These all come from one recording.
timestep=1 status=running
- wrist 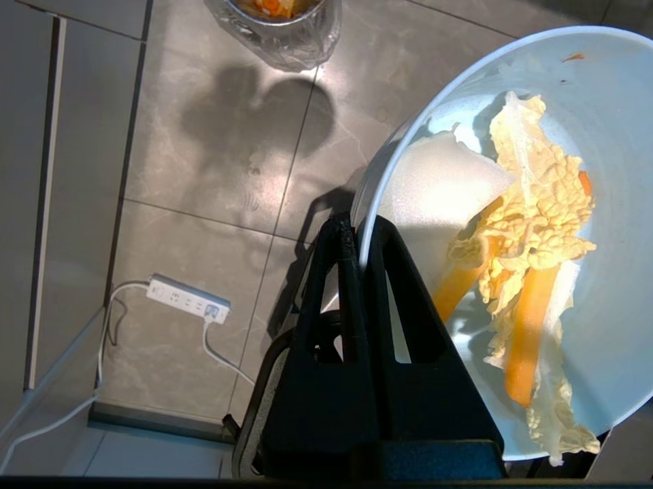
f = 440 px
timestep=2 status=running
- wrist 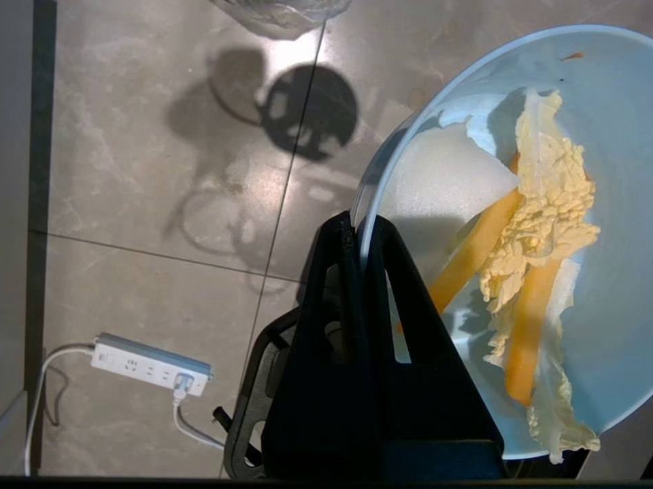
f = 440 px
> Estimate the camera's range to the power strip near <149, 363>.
82.7 centimeters
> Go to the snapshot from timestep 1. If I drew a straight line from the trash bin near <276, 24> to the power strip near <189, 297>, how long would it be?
72.0 centimeters
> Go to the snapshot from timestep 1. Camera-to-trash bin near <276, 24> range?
70.6 centimeters
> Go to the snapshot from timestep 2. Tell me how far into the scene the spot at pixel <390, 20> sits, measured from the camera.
68.1 centimeters
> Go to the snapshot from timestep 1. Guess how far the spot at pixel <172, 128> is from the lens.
103.4 centimeters
